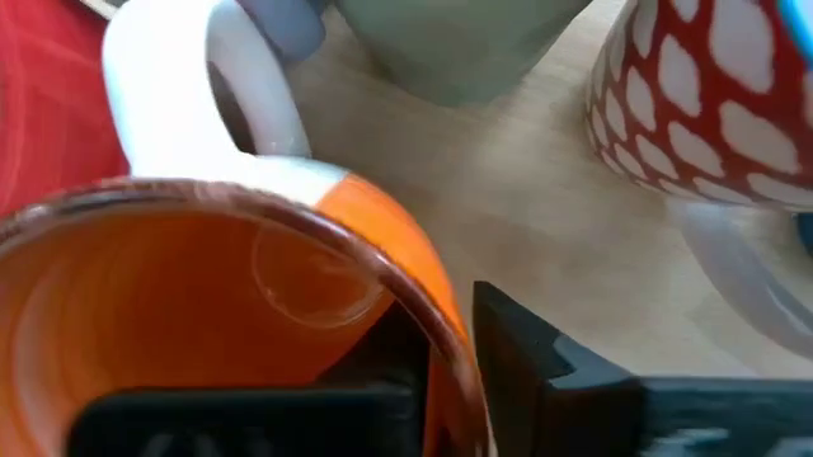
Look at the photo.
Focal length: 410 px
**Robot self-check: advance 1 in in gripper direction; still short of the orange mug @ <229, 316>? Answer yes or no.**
no

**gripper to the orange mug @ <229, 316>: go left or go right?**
My answer: left.

